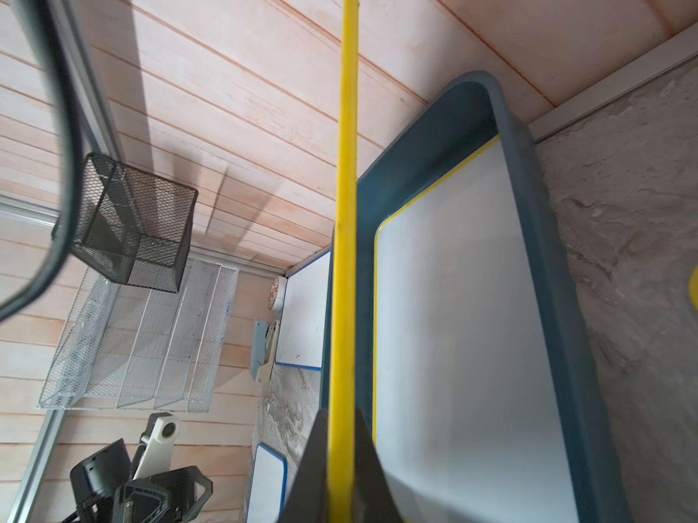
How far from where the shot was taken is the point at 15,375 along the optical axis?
1.972ft

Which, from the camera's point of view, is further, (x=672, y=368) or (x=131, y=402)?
(x=131, y=402)

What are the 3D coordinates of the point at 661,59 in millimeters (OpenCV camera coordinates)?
(197, -119, 189)

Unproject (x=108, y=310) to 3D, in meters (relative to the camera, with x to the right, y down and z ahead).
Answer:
(-0.532, 0.101, 0.632)

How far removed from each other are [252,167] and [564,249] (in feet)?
1.228

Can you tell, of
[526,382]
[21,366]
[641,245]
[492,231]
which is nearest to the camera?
[641,245]

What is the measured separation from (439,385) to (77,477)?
541 mm

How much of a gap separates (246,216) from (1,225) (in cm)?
57.0

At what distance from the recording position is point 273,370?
2.527ft

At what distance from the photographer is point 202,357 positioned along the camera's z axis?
0.707 metres

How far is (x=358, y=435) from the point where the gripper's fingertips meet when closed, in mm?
18

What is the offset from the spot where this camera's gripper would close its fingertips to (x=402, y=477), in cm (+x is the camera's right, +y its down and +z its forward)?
(5.5, 15.4, 20.4)

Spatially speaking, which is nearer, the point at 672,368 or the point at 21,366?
the point at 672,368

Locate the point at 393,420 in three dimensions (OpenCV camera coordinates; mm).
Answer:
(49, 165, 328)

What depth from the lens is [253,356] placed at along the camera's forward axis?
30.25 inches

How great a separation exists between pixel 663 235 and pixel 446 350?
171mm

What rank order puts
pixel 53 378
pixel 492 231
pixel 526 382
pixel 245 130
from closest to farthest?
1. pixel 526 382
2. pixel 492 231
3. pixel 245 130
4. pixel 53 378

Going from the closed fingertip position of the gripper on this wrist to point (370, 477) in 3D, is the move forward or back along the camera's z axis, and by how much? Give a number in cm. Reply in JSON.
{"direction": "back", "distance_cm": 2.9}

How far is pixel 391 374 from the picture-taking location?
0.349 m

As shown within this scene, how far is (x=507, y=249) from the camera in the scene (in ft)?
0.830

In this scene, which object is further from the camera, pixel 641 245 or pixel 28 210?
pixel 28 210

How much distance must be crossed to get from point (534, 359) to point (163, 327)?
2.418 feet

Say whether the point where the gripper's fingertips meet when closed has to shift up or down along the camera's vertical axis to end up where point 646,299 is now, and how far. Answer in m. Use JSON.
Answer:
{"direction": "up", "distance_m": 0.030}

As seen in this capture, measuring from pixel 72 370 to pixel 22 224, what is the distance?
34.0cm

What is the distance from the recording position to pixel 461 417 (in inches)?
10.04

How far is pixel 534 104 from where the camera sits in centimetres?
26.2

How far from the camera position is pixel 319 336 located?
55.7cm
